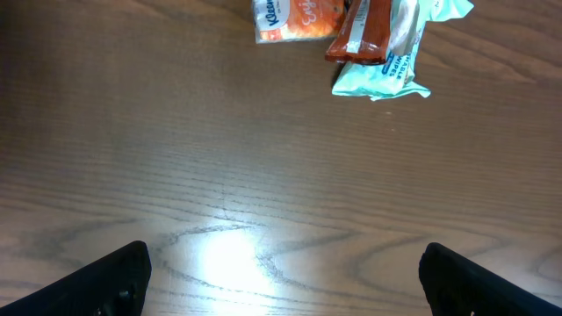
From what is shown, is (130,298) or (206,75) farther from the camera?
(206,75)

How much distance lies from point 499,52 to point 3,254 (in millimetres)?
512

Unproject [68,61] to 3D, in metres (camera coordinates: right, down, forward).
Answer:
(-0.179, -0.081, 0.234)

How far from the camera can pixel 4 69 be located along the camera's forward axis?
22.9 cm

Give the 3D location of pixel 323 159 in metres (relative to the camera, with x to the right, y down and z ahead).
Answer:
(0.039, 0.001, 0.282)

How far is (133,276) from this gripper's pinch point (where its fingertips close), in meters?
0.047

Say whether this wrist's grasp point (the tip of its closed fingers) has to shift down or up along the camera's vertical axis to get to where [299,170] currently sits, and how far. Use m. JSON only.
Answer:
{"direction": "up", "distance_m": 0.022}

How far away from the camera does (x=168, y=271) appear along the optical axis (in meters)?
0.283

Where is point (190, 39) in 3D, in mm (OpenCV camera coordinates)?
(-80, -102, 244)

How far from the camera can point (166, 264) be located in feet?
0.922

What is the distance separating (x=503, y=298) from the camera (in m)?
0.061

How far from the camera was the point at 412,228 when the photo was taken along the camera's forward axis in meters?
0.312

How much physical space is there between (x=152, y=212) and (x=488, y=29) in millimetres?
373

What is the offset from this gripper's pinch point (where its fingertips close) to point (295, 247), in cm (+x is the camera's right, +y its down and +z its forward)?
(1.3, 5.8, 20.1)

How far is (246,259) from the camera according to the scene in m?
0.292

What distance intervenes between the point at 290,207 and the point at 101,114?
191 mm

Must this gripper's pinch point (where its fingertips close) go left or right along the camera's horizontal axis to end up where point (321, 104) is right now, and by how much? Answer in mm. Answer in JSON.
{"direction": "right", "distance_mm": 37}

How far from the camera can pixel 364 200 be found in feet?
0.975

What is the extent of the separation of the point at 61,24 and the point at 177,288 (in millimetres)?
258

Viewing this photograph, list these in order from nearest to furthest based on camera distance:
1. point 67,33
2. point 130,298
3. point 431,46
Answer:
point 130,298 → point 67,33 → point 431,46

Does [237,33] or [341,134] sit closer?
[237,33]

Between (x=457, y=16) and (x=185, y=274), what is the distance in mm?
338

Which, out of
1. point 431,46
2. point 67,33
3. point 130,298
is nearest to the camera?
point 130,298

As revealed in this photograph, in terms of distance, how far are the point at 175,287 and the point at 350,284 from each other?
0.187m

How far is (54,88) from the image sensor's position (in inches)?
9.32

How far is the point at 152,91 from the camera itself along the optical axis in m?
0.248

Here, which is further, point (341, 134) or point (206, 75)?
point (341, 134)
